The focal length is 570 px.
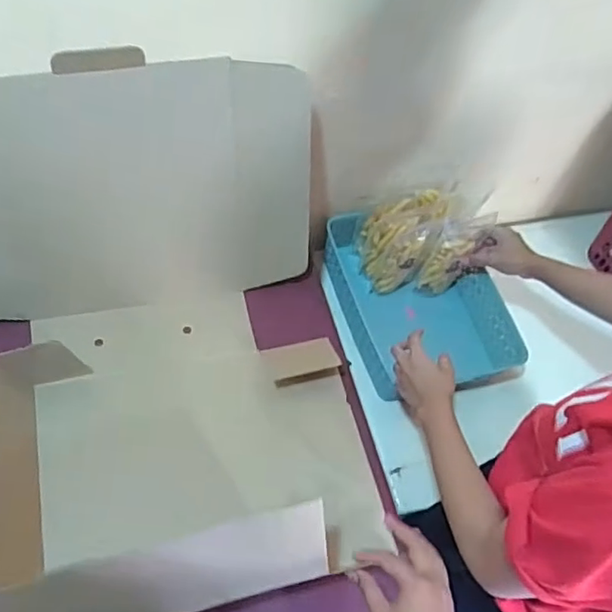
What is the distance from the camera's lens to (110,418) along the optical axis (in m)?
0.731

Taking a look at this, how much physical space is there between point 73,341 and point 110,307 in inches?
2.74

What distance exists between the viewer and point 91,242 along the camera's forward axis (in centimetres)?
74.3

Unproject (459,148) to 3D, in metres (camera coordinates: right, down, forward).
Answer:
(0.237, -0.246, 0.998)

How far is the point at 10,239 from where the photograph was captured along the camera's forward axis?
0.686 m

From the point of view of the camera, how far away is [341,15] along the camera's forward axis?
0.791m

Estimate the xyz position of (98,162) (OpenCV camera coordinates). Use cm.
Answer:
(-27.0, -18.1, 72.1)

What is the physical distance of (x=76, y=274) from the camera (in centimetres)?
74.1

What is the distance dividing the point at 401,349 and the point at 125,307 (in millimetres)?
386

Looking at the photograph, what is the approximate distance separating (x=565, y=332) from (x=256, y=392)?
0.565 m

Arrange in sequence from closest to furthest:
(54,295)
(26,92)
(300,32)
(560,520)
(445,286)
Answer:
(560,520) < (26,92) < (54,295) < (300,32) < (445,286)

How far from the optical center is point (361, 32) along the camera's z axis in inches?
31.49

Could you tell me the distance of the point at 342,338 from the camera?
95.7 cm

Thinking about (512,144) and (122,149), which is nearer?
(122,149)

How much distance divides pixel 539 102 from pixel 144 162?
619mm

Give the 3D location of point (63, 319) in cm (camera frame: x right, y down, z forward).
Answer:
(-33.8, 2.0, 74.6)

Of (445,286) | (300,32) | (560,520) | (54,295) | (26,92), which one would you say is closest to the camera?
(560,520)

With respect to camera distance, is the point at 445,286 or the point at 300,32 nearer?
the point at 300,32

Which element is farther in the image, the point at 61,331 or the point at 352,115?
the point at 352,115

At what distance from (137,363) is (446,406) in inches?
16.00

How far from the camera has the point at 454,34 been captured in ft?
2.687

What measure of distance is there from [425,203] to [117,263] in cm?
50.3

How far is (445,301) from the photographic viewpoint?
101.7 cm
